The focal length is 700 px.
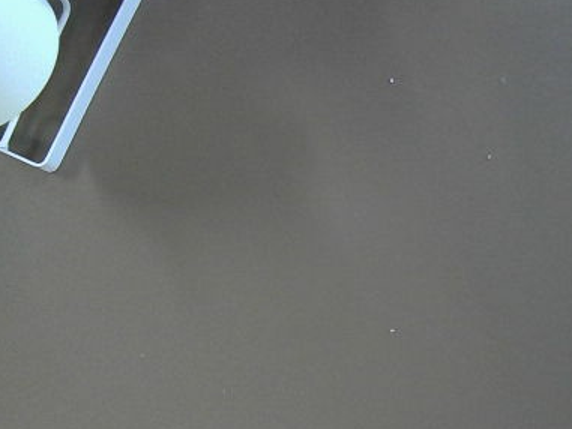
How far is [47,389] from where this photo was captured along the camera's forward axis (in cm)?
38.8

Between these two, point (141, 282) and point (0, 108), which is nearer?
point (0, 108)

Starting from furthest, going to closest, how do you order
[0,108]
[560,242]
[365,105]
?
[365,105], [560,242], [0,108]

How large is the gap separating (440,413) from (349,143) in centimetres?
15.4

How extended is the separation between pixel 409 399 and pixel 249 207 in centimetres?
13.5

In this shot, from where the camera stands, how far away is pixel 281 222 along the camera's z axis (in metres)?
0.385

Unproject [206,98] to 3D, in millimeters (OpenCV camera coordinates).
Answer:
(-44, -64, 402)

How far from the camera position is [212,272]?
385 millimetres

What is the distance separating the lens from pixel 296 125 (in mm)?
392

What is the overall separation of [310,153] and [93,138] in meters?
0.121

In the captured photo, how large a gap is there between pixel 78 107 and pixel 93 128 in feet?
0.045

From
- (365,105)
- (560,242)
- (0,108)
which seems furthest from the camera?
(365,105)

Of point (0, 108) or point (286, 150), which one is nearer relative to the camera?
point (0, 108)

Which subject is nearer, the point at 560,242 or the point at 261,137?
the point at 560,242

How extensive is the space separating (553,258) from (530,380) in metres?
0.066

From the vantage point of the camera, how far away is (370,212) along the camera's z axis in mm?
379

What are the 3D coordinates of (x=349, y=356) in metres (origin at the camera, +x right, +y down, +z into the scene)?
(0.033, 0.076, 0.367)

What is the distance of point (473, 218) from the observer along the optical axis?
37.0 centimetres

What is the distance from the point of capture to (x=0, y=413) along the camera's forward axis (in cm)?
38.9

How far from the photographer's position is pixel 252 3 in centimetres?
40.7

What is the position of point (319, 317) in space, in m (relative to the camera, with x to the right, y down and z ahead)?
(0.018, 0.055, 0.373)

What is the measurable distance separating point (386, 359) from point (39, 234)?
20.3cm

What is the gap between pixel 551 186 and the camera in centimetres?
36.7
